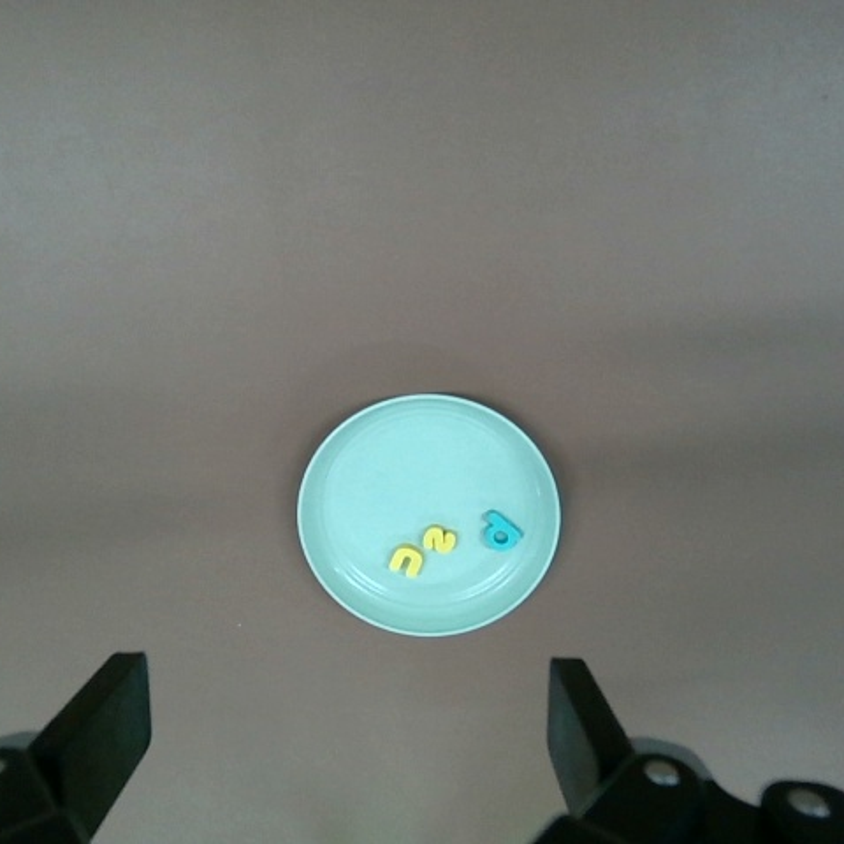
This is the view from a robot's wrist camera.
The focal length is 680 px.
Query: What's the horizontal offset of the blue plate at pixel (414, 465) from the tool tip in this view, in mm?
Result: right: 25 mm
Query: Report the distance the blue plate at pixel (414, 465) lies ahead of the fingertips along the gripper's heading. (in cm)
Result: 36.1 cm
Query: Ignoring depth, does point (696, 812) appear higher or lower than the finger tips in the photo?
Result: lower
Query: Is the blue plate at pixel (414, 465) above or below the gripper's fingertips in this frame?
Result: above
